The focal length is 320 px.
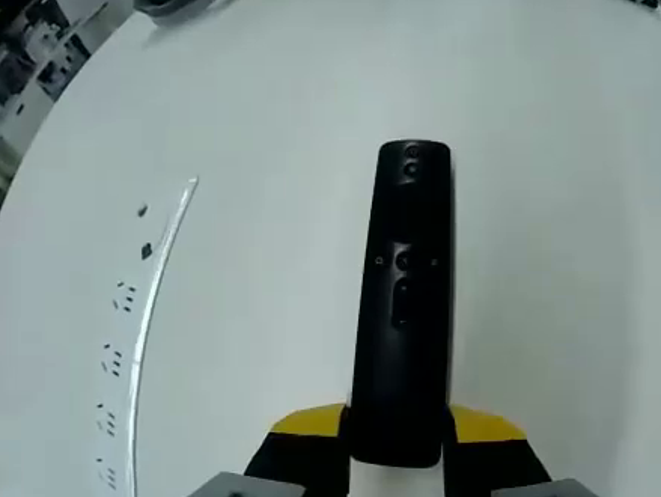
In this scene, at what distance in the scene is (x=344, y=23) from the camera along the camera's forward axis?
0.24 meters

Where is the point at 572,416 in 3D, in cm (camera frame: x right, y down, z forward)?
(11.2, 8.5, 10.5)

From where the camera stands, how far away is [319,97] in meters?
0.20

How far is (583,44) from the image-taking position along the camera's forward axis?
7.14 inches

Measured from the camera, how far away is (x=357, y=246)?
0.16m

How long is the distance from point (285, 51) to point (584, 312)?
0.29 m

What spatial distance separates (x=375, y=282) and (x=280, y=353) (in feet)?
0.20

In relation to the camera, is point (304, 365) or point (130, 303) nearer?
point (304, 365)

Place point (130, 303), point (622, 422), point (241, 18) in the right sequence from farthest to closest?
point (241, 18) > point (130, 303) > point (622, 422)

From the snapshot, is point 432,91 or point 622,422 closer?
point 622,422

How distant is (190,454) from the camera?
14.3 centimetres

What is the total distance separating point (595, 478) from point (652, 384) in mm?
62

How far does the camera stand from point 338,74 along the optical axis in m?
0.21

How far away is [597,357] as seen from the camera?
111mm

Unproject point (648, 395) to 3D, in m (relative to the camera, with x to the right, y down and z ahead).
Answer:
(0.166, 0.084, 0.092)

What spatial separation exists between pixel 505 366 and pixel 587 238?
0.09 metres

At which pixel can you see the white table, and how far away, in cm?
(609, 208), 13.3 cm

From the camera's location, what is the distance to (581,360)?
0.371ft
